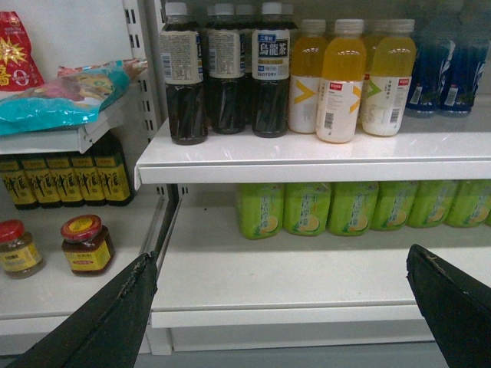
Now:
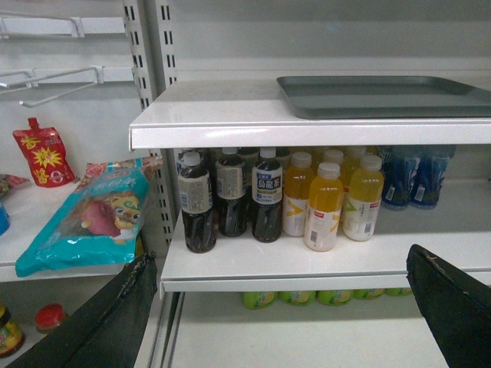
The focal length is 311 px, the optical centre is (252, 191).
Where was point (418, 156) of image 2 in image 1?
[453, 40]
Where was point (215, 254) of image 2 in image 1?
[206, 146]
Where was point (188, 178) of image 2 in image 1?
[171, 31]
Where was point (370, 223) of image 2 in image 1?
[397, 109]
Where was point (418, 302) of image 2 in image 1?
on the gripper
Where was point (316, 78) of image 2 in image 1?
out of view
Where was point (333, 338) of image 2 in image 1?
[348, 267]
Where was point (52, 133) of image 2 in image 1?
[13, 18]
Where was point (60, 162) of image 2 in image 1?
[25, 60]
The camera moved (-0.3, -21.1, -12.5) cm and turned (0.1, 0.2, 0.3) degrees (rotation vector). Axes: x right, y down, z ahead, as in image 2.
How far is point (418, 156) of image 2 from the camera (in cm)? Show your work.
Same point in image 1: (453, 40)
Lens distortion: small
With the camera's turn undone = (453, 40) rotated by (-0.1, -0.2, -0.3) degrees = (451, 40)
Disparity in y = 40 − 156 = -116 px
Pixels from centre = 40 − 191 = -151 px
Depth = (focal length × move down − pixels from centre × move ahead) / disparity = (311 × (-21.1) − (-151) × (-12.5)) / (-116) = (-6562.1 − 1887.5) / (-116) = -8449.6 / (-116) = 72.8 cm
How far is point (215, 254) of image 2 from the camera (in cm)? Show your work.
Same point in image 1: (206, 146)
Lens distortion: small
With the camera's turn undone = (206, 146) rotated by (-0.1, -0.2, -0.3) degrees = (205, 147)
Disparity in y = 147 − 254 = -107 px
Pixels from centre = 147 − 191 = -44 px
Depth = (focal length × move down − pixels from centre × move ahead) / disparity = (311 × (-21.1) − (-44) × (-12.5)) / (-107) = (-6562.1 − 550) / (-107) = -7112.1 / (-107) = 66.5 cm
